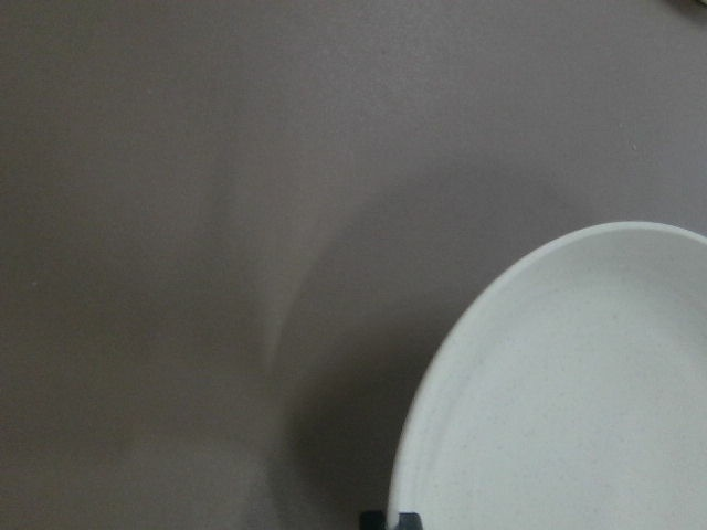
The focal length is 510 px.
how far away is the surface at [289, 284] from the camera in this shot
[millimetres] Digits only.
190

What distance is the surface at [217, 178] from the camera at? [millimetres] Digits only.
180

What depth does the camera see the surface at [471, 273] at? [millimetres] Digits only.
223

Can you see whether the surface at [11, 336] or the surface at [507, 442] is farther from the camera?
surface at [507, 442]

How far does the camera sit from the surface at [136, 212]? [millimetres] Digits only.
170

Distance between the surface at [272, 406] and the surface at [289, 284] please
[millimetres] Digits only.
45

